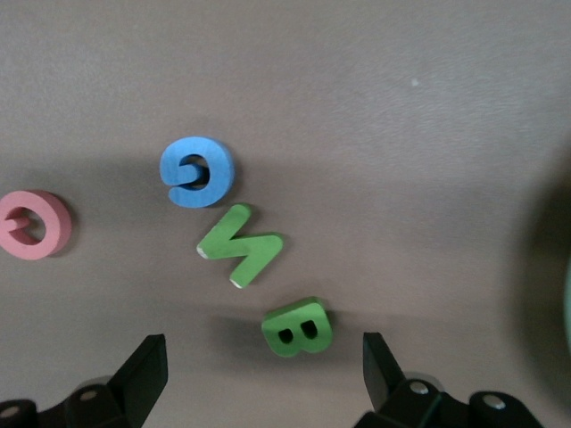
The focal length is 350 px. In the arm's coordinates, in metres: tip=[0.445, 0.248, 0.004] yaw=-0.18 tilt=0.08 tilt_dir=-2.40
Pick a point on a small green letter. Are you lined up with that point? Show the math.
Small green letter: pixel (296, 327)
Spot straight below the gripper: (264, 339)
Error right in the picture ≈ 0.015 m
Error up in the picture ≈ 0.006 m
Picture right, in the arm's axes = (cos(yaw), sin(yaw)) = (cos(-0.18), sin(-0.18)) = (0.984, -0.179)
Picture up, in the arm's axes = (-sin(yaw), cos(yaw)) = (0.179, 0.984)
Move = error right * picture right + error up * picture up = 0.015 * (0.984, -0.179) + 0.006 * (0.179, 0.984) = (0.016, 0.003) m
Goal = tip + move = (0.445, 0.248) + (0.016, 0.003) = (0.461, 0.251) m
Length of the move = sqrt(0.016^2 + 0.003^2) = 0.016 m
Lined up (within 0.02 m)? 0.016 < 0.02, so yes
